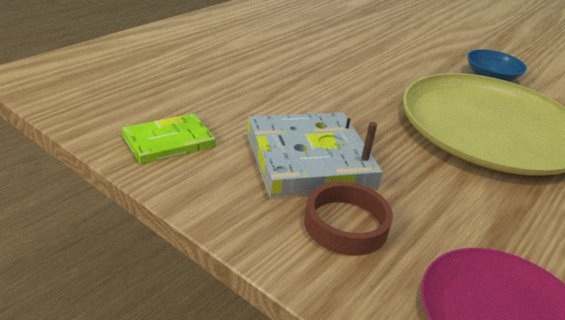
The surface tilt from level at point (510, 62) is 59 deg.
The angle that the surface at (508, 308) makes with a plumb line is 90 deg.
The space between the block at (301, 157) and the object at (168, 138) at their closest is 5cm.
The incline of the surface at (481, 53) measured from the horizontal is 63 deg.
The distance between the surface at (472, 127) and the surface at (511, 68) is 24cm.
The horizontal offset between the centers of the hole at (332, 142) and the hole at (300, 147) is 4cm.
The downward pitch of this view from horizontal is 35 deg.
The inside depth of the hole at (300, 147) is 1cm.
